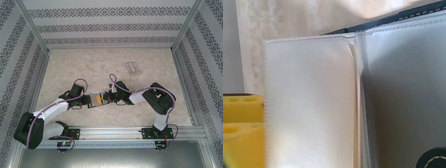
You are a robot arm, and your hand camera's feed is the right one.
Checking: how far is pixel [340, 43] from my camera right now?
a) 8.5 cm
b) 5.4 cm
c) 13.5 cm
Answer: c) 13.5 cm
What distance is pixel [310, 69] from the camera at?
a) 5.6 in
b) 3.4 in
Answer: a) 5.6 in
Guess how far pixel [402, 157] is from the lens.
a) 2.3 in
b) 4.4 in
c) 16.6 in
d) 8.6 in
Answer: b) 4.4 in
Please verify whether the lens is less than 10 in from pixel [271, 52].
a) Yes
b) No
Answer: a) Yes
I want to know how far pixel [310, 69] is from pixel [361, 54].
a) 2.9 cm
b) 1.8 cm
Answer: a) 2.9 cm
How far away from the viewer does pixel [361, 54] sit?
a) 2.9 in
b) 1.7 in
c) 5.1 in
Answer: c) 5.1 in
